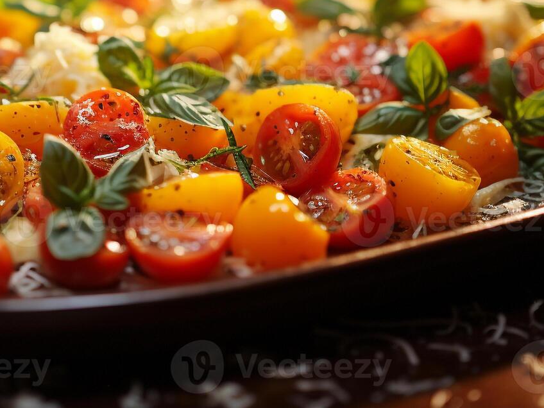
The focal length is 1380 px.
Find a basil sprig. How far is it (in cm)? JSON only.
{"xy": [537, 124], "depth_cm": 43.8}
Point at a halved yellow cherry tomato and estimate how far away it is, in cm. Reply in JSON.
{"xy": [282, 97], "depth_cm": 43.0}
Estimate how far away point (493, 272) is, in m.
0.372
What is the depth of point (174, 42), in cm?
48.2
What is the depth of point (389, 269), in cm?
35.5
